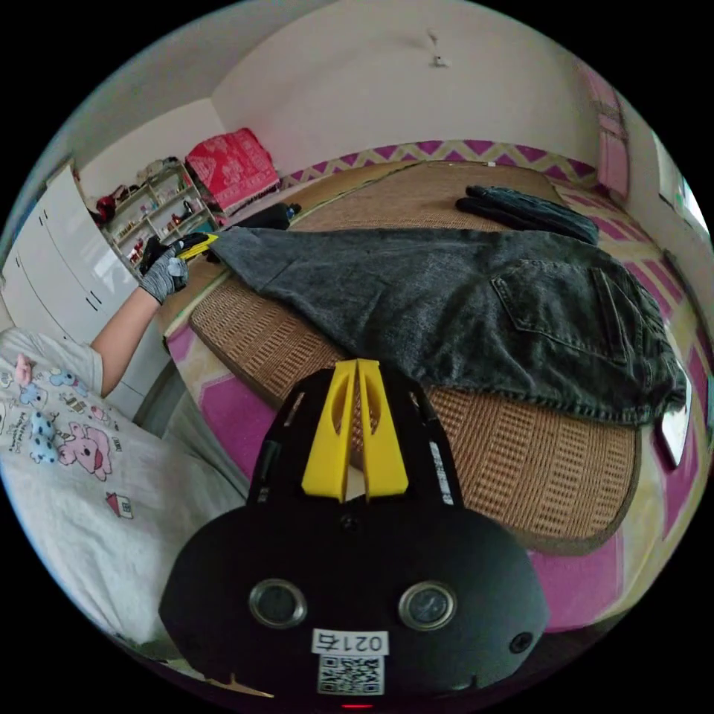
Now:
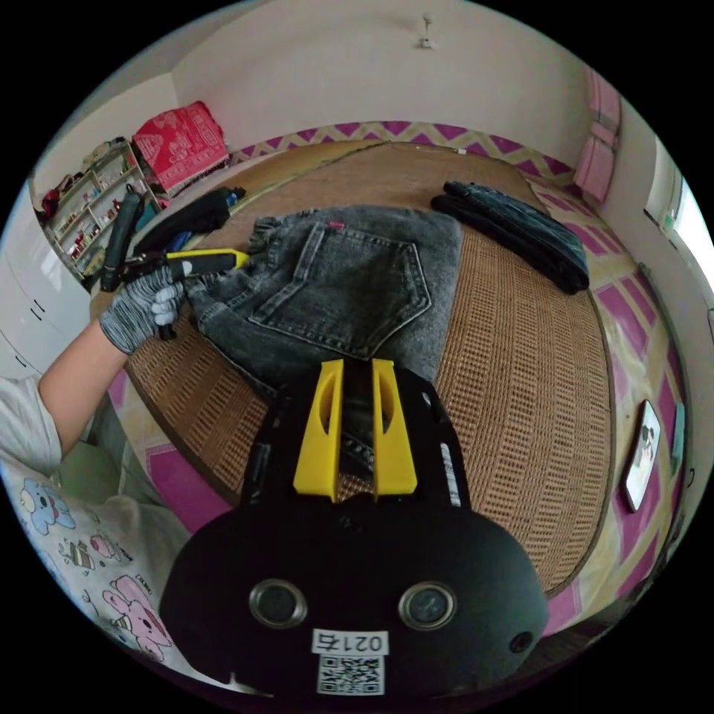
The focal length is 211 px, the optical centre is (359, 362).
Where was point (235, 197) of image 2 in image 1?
[292, 211]
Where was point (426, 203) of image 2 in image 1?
[451, 206]
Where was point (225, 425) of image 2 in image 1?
[282, 352]
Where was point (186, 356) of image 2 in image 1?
[254, 314]
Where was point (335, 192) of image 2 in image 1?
[377, 204]
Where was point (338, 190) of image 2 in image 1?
[380, 203]
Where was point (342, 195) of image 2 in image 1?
[383, 206]
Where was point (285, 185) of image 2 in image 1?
[335, 202]
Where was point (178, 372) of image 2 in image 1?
[245, 325]
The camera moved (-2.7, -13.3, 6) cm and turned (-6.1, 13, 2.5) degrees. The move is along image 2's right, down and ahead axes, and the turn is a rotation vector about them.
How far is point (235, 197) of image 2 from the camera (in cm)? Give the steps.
Same point in image 1: (292, 211)
Lens distortion: too large to triangulate
Estimated depth ≈ 61.2 cm
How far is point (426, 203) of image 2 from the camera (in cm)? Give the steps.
Same point in image 1: (451, 206)
Lens distortion: too large to triangulate
Estimated depth ≈ 47.7 cm
